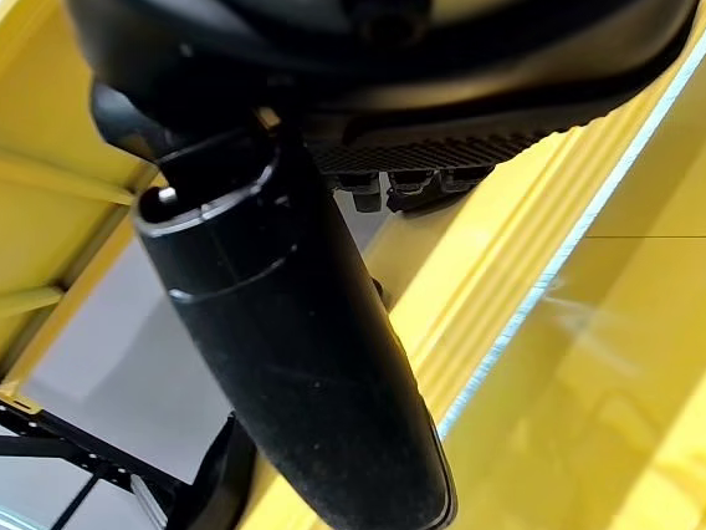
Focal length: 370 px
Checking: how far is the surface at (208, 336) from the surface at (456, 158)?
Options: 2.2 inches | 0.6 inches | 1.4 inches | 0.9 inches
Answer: 2.2 inches
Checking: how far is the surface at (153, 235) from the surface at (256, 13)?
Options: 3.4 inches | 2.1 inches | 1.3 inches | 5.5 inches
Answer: 1.3 inches
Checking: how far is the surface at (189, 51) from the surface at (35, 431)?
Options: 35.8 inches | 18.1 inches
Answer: 35.8 inches
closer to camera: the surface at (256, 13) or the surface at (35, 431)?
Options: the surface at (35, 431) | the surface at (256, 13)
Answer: the surface at (256, 13)
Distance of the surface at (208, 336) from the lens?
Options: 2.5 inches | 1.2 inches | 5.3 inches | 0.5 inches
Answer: 2.5 inches
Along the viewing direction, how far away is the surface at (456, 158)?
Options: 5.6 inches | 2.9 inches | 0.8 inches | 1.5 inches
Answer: 2.9 inches
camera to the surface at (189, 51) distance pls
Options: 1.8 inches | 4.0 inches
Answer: 1.8 inches
